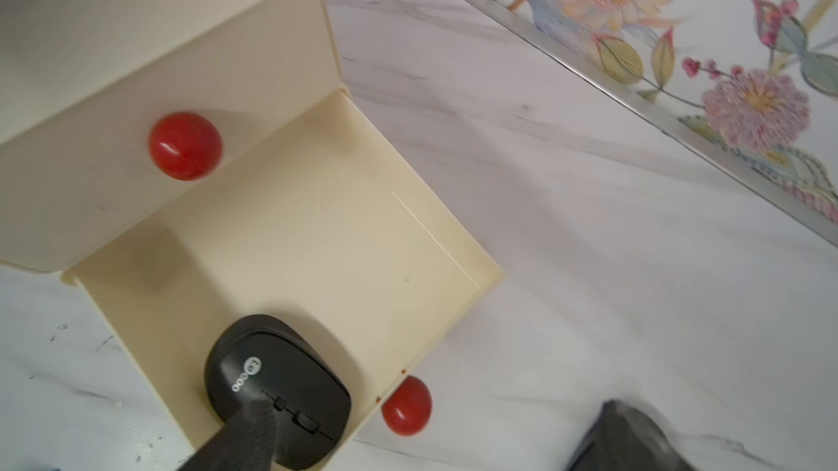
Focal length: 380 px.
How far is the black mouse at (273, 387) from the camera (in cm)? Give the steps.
Physical span: about 9.5 cm
Opposite edges: (217, 342), (339, 439)
Apparent span = sqrt((339 - 217)^2 + (439 - 342)^2) = 156 px
Depth = focal length * physical span / apparent span = 380 * 9.5 / 156 = 23.1 cm
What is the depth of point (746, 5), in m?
0.34
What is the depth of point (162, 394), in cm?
20.3
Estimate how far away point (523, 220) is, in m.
0.38
